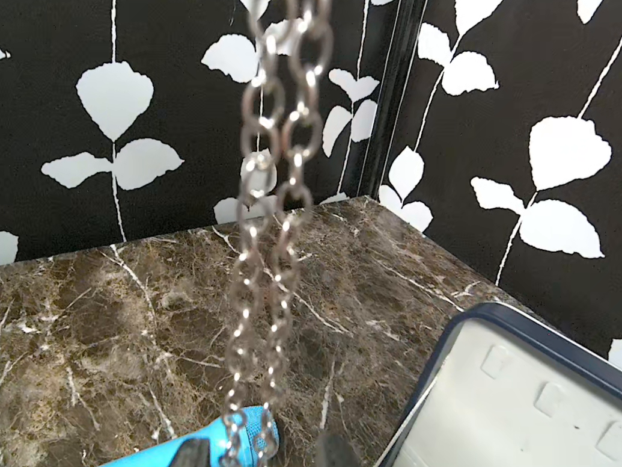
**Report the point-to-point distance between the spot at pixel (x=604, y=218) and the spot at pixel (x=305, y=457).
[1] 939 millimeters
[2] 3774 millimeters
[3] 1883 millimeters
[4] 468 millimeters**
[4]

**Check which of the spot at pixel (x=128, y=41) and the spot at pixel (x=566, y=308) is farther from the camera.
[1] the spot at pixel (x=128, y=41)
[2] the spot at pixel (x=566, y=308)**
[2]

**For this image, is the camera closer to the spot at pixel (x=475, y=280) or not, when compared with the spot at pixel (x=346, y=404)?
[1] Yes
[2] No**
[2]

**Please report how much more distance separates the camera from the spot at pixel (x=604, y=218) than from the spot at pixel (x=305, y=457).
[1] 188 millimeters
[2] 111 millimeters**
[1]

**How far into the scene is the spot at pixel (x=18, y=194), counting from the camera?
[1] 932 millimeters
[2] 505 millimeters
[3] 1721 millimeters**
[2]

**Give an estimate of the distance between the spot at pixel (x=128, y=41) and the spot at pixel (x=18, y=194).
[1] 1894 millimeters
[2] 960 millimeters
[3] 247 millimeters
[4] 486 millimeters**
[3]

